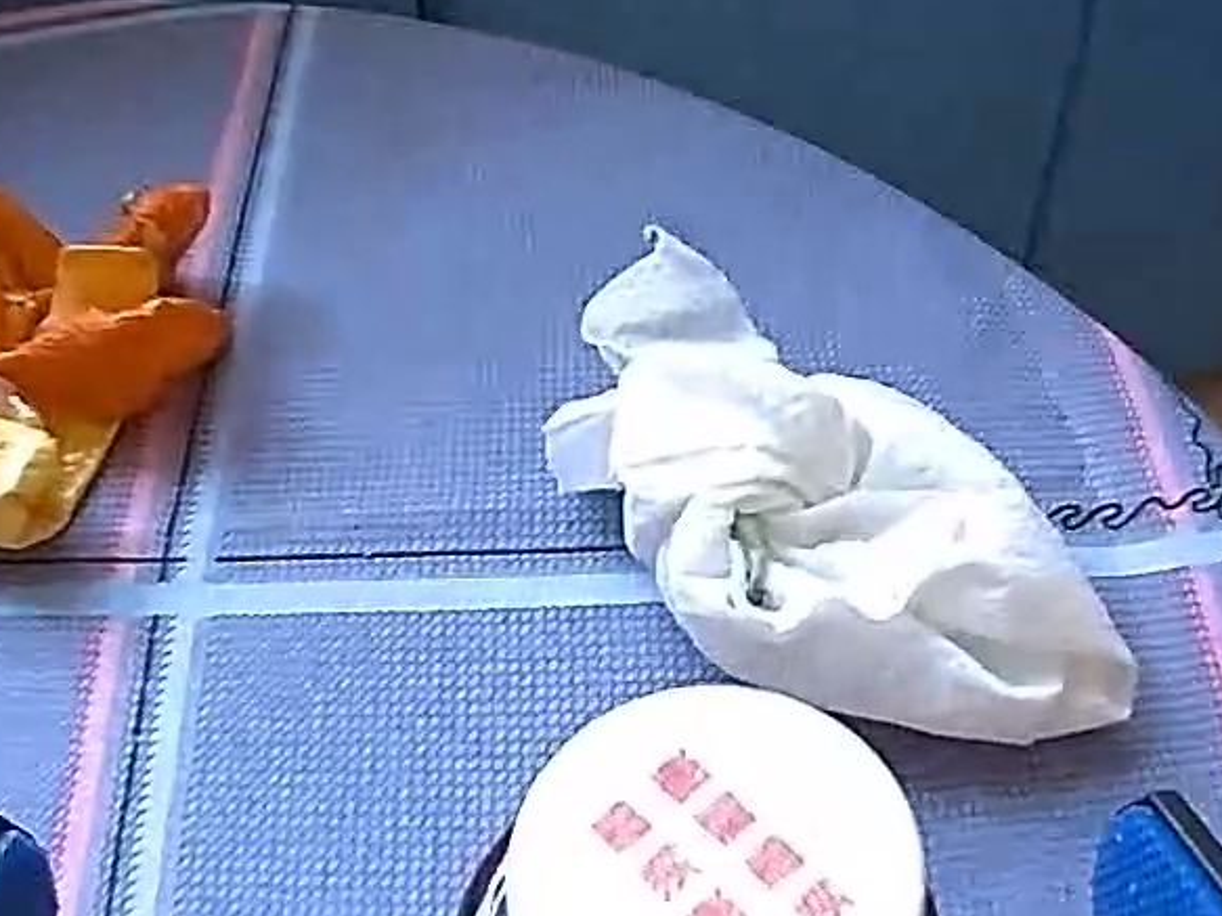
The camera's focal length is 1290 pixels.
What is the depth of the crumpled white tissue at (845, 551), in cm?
17.3
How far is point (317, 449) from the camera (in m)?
0.200
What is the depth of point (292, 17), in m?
0.282
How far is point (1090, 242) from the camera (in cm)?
78.0
